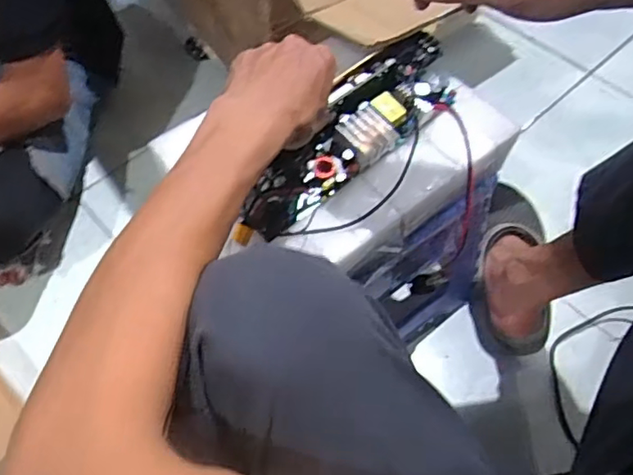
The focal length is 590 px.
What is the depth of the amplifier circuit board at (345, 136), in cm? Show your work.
Edge pixels: (241, 215), (440, 54)
Physical size ≈ 22.8 cm
Size in pixels = √((440 − 241)² + (215 − 54)²) = 256 px
Distance from the camera = focal length × physical size / size in pixels = 590 × 22.8 / 256 = 52.5 cm
